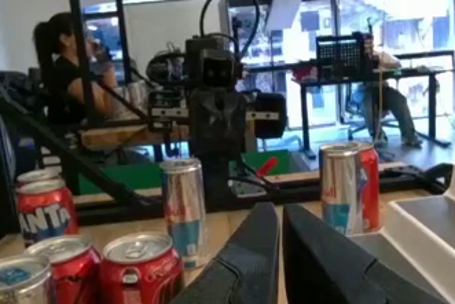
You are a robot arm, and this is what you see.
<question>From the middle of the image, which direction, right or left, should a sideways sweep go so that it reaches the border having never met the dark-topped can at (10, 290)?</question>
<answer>Right.</answer>
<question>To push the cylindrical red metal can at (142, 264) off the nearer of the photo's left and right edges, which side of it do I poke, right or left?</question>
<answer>Right.</answer>
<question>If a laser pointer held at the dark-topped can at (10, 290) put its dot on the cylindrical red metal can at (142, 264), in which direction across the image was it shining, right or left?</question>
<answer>Right.</answer>
